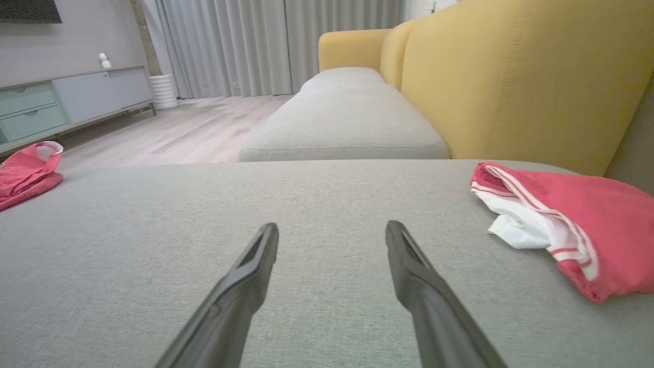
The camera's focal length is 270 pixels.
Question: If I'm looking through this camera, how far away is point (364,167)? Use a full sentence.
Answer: Point (364,167) has a depth from the camera of 17.4 inches.

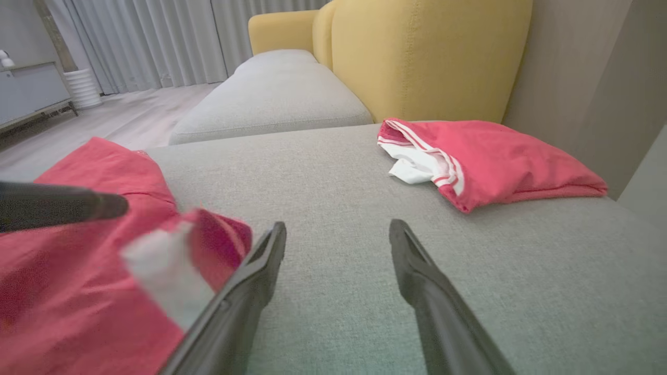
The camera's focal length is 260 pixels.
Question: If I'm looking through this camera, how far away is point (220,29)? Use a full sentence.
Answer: Point (220,29) has a depth from the camera of 126.2 inches.

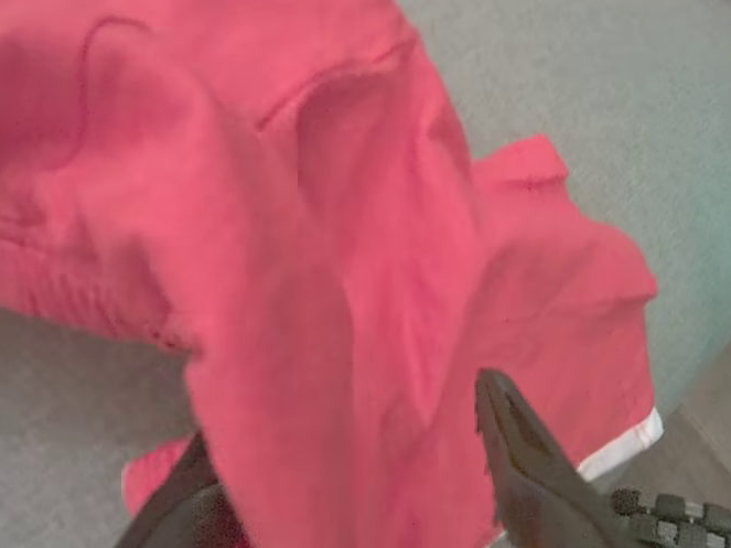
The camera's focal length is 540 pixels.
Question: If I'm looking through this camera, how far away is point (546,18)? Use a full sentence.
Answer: Point (546,18) has a depth from the camera of 10.9 inches.

